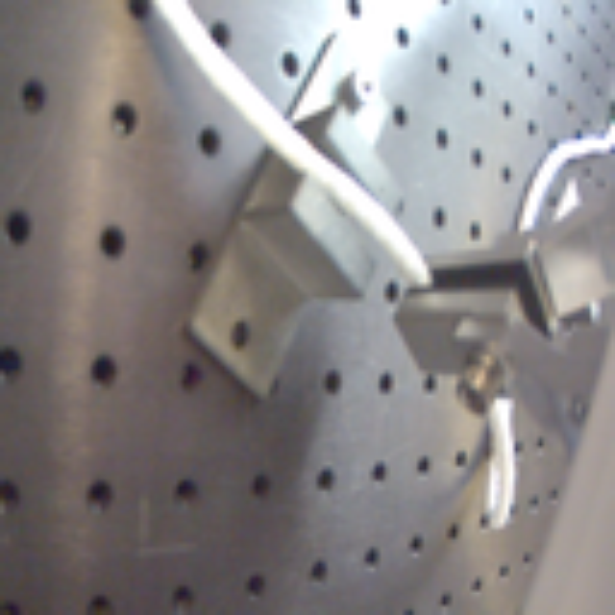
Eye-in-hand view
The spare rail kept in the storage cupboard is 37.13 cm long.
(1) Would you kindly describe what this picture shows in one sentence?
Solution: A slightly blurry close-up shows a shiny metal surface dotted with holes, with angular grey metal pieces and white cords in front of it.
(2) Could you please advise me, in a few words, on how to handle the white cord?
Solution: Gently, without pulling or kinking it.
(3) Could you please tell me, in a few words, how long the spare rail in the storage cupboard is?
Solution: 37.13 cm long
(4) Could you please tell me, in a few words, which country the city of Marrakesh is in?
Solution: It is in Morocco.
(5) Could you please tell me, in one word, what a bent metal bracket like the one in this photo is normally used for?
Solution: Mounting
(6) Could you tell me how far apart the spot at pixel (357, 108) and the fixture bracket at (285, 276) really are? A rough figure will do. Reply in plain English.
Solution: I get 52 mm.
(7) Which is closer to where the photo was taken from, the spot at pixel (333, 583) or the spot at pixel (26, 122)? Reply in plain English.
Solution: The spot at pixel (26, 122), by the look of it.
